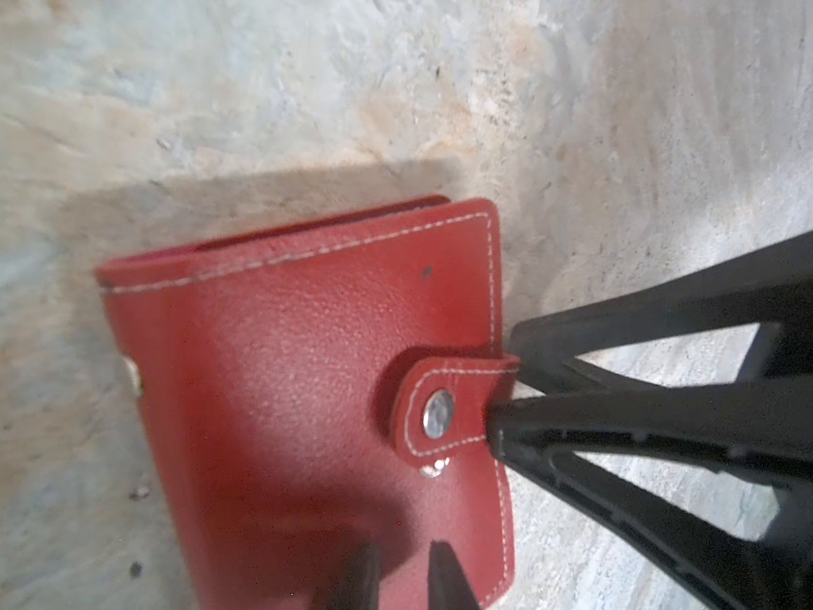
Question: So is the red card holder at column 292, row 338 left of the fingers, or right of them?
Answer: left

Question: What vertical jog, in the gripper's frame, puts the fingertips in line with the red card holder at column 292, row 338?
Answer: 4.7 centimeters up

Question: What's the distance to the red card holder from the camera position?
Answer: 8.3 centimeters

